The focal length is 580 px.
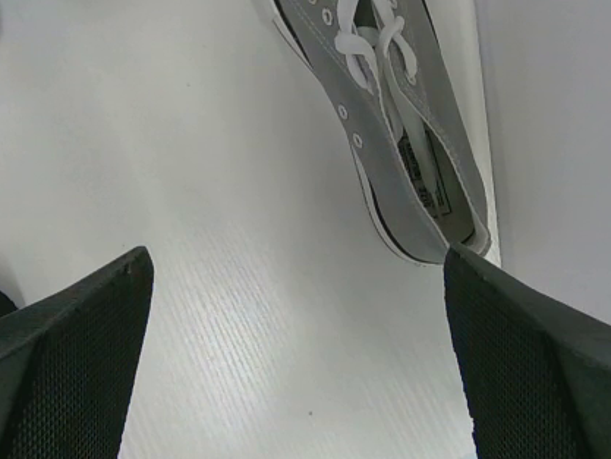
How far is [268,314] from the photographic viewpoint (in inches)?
13.76

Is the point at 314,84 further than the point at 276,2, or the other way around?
the point at 314,84

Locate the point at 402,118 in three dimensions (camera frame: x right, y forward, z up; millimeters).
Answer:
(47, 277, 54)

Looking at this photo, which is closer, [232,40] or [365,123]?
[365,123]

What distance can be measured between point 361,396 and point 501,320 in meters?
0.257

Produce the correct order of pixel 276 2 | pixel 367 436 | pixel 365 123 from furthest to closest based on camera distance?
pixel 367 436
pixel 276 2
pixel 365 123

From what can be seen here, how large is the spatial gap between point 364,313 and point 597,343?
0.874 feet

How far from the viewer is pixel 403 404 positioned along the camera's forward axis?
13.75 inches

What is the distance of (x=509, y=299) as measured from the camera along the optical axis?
0.105 meters

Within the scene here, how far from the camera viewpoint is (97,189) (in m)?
0.350

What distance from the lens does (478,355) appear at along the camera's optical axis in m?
0.120

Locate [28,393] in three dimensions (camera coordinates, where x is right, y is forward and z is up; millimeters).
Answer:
(-40, 84, -24)

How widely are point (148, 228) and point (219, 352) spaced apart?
0.283 feet

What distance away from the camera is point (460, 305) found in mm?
133

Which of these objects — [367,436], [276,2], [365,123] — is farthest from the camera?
[367,436]

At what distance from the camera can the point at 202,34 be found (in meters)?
0.350

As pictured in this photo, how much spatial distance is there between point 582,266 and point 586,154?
0.222 feet

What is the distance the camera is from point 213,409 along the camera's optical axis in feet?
1.147

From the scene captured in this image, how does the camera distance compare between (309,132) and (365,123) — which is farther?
(309,132)

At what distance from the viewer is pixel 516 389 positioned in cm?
10.0

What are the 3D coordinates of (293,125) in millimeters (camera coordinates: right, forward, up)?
(-7, 350, 64)

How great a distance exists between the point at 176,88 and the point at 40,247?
0.128 m

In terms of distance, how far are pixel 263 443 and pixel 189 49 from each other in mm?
244
